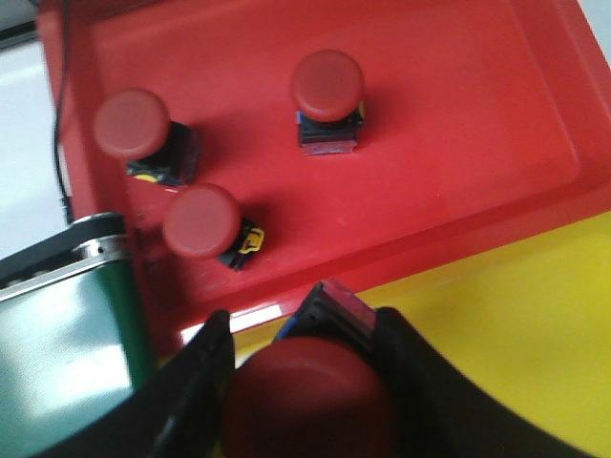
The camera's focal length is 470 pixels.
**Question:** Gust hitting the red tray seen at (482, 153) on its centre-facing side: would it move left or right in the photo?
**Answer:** Right

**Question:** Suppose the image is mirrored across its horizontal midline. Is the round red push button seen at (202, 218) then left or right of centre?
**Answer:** Left

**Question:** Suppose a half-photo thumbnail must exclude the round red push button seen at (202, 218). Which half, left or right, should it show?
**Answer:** Right

